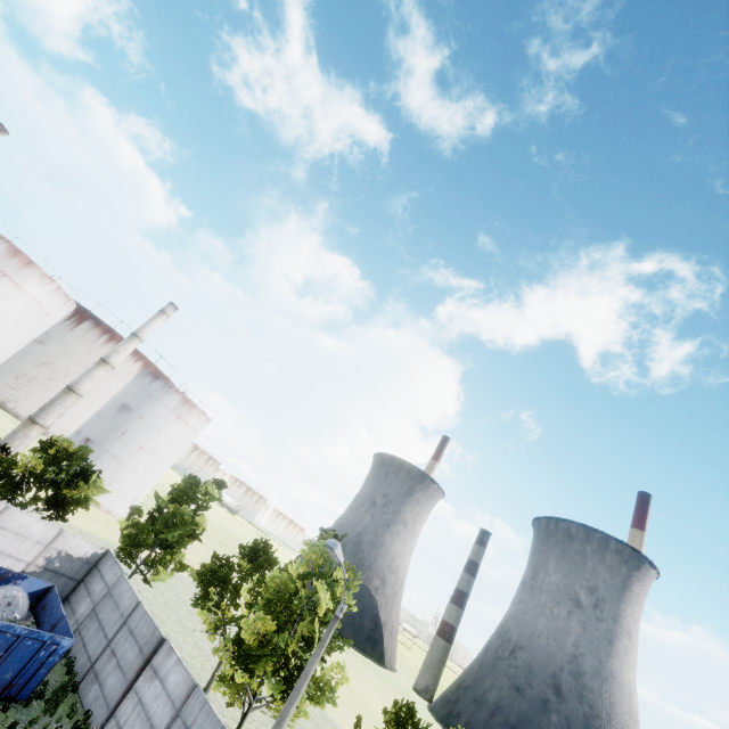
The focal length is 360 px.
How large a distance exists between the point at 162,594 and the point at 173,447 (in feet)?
76.0

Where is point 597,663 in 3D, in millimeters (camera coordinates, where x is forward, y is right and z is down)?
(63062, 40301, 51731)

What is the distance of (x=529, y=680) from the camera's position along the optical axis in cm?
6269

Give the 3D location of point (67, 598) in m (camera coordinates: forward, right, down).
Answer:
(20.16, -16.41, 12.94)

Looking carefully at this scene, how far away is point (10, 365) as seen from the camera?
69.0m

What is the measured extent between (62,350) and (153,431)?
132 feet

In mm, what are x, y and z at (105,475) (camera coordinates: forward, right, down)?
(46938, -33370, 14301)

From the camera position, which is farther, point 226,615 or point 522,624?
point 522,624

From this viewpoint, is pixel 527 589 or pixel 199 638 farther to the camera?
pixel 527 589

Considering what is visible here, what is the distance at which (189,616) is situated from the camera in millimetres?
33000

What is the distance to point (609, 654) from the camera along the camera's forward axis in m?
64.3

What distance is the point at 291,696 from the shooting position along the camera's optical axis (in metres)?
11.2

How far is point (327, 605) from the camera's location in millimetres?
15938

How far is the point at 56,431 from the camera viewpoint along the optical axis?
7138 centimetres

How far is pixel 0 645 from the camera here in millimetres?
12875

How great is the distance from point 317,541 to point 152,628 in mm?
8128

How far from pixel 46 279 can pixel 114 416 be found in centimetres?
1890

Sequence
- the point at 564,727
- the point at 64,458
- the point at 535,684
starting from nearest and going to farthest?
1. the point at 64,458
2. the point at 564,727
3. the point at 535,684

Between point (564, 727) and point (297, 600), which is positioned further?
point (564, 727)

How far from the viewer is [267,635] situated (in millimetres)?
15164

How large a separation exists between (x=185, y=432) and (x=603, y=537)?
81.4 metres

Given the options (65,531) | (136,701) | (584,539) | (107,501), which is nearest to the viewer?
(136,701)

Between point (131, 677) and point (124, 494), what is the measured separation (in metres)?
40.4
